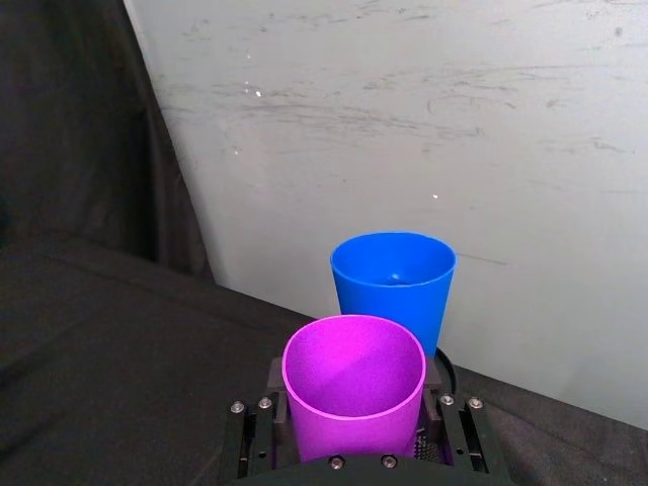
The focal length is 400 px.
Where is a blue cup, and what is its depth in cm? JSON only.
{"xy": [392, 275], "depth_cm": 23.0}
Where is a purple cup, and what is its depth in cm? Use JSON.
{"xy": [351, 369], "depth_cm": 16.2}
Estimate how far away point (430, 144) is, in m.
0.553
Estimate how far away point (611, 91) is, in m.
0.414
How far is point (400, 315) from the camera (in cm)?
19.1
